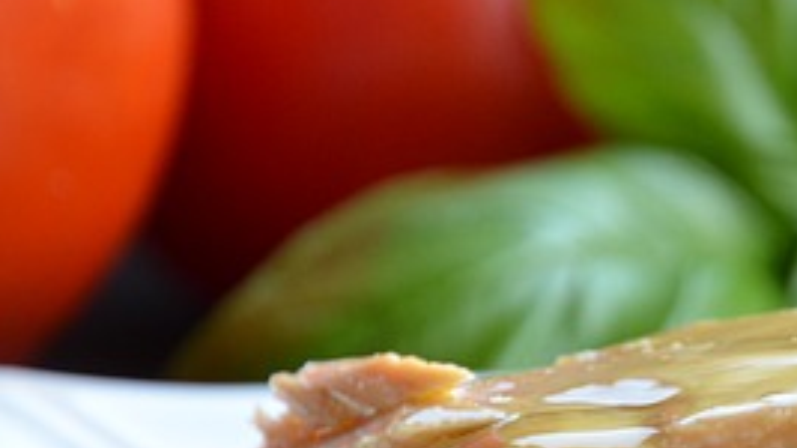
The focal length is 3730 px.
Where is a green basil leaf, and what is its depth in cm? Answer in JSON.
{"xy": [497, 267], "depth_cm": 38.9}
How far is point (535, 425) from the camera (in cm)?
29.8
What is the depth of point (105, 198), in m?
0.412
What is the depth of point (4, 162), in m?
0.395
